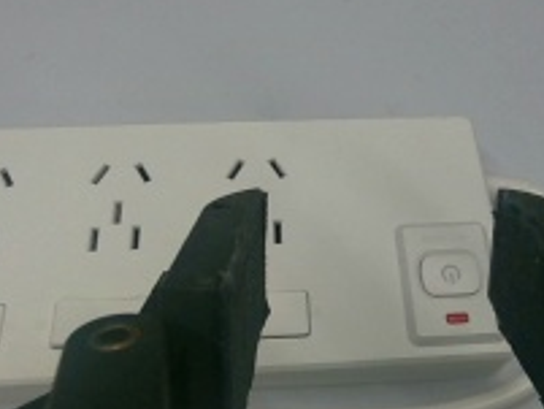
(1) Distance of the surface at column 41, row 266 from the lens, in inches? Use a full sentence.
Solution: From the viewpoint of this photo, the surface at column 41, row 266 is 7.2 in away.
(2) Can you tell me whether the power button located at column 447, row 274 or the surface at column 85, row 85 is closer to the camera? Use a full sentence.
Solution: In the depth comparison of the power button located at column 447, row 274 and the surface at column 85, row 85, the closer one is the power button located at column 447, row 274.
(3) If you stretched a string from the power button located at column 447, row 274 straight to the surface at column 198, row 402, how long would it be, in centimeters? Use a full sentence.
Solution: Going straight from the power button located at column 447, row 274 to the surface at column 198, row 402 covers 11.6 cm.
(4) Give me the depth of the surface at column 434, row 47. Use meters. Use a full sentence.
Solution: From where the picture was taken, the surface at column 434, row 47 is about 0.256 m away.
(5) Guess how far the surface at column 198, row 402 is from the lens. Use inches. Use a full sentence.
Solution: The surface at column 198, row 402 is at a depth of 3.1 in.
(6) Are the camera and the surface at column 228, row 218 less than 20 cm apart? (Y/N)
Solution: Y.
